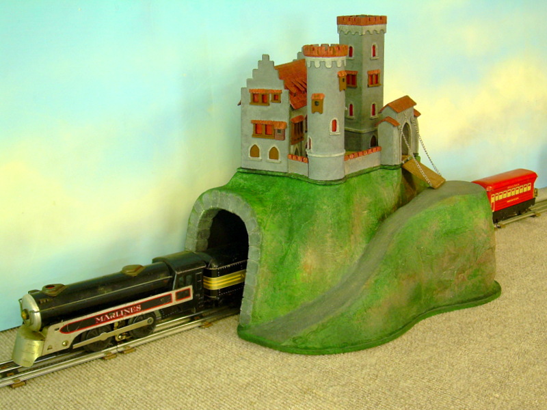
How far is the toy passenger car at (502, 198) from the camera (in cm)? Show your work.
Edges: (472, 181), (534, 204)
Real size ~ 10.6 cm
Size in the image = sqrt((534 - 472)**2 + (204 - 181)**2) = 66 px
Focal length ~ 790 px
Depth = focal length * real size / size in the image = 790 * 10.6 / 66 = 126.9 cm
